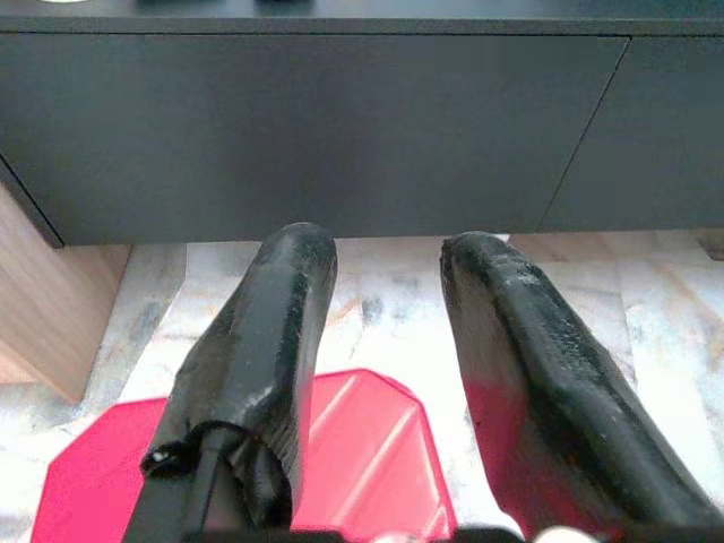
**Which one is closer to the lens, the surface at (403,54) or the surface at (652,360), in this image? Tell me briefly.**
Going with the surface at (403,54).

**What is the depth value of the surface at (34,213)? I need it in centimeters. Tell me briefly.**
The camera is 62.8 cm from the surface at (34,213).

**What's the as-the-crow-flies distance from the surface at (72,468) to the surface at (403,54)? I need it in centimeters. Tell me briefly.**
It comes to 48.6 cm.

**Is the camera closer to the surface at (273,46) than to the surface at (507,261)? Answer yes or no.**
no

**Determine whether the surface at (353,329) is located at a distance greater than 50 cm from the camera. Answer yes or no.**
yes

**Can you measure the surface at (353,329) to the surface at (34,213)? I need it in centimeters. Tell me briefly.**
~57.0 cm

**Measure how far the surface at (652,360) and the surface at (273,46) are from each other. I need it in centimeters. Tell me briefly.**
91.3 cm or so.

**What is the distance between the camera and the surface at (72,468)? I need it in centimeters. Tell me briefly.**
About 30.7 cm from the camera.

